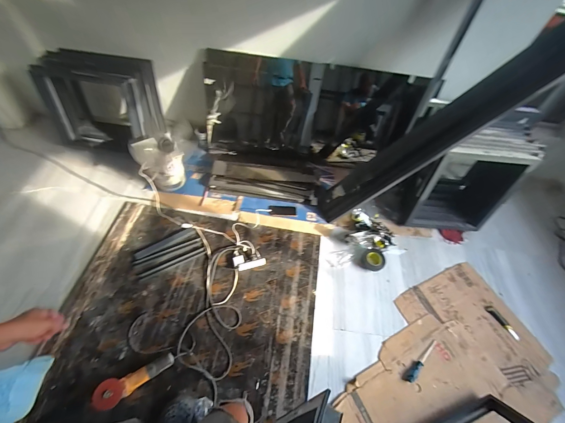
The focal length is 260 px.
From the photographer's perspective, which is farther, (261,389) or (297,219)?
(297,219)

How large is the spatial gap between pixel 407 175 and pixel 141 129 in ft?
5.112

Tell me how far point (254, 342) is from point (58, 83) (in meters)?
1.976

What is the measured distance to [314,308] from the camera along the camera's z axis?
1378 mm

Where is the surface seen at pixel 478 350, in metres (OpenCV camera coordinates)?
(0.991, 0.705, 1.325)

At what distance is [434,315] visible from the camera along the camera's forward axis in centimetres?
140.6

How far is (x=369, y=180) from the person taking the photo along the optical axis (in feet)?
4.909

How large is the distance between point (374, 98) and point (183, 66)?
134.8cm

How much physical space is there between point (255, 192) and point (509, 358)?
63.96 inches

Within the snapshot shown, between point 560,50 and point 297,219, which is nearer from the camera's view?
point 560,50

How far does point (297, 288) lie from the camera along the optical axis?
1.417m

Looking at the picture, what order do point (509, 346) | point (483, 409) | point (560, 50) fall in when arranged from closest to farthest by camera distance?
point (560, 50) < point (483, 409) < point (509, 346)

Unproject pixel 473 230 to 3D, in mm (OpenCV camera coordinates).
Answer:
(1224, 123, 1679)

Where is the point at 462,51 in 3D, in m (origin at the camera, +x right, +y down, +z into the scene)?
(0.867, -0.773, 1.263)

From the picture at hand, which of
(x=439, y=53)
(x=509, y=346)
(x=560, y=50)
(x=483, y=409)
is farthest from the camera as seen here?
(x=439, y=53)

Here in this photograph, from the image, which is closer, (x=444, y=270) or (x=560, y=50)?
(x=560, y=50)

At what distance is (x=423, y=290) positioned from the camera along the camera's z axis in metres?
1.480

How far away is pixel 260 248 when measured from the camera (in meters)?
1.541

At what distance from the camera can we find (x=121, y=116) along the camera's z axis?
204.0cm

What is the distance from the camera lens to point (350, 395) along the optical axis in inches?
46.18

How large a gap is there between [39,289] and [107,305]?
1.305 ft

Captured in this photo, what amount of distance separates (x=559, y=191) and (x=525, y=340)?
3.772 ft

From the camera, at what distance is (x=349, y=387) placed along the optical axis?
119.3 centimetres
